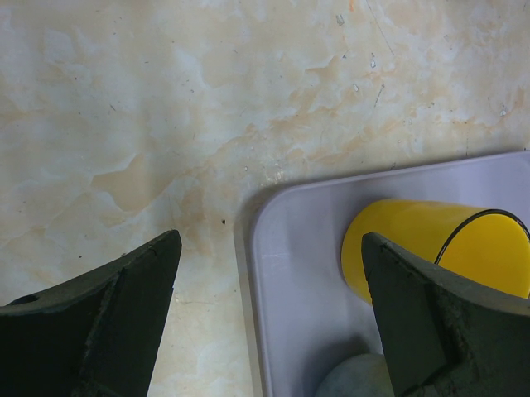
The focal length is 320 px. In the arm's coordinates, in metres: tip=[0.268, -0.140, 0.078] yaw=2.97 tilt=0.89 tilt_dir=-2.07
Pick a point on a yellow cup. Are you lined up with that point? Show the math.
Yellow cup: pixel (481, 244)
Spot straight below the gripper: (235, 224)
Offset right in the image ≈ 0.151 m
Offset up in the image ≈ -0.014 m
Image right, in the arm's axes = (cos(yaw), sin(yaw)) = (cos(2.97), sin(2.97)) = (-0.985, 0.171)
Image up, in the arm's axes = (-sin(yaw), cos(yaw)) = (-0.171, -0.985)
Move = offset right × image right + offset up × image up = 0.151 × (-0.985, 0.171) + (-0.014) × (-0.171, -0.985) = (-0.146, 0.040) m
Goal = tip + move = (0.268, -0.140) + (-0.146, 0.040) = (0.122, -0.100) m
Length of the move = √((-0.146)² + 0.040²) = 0.151 m
Lined up (within 0.02 m)? 0.151 ≥ 0.02, so no
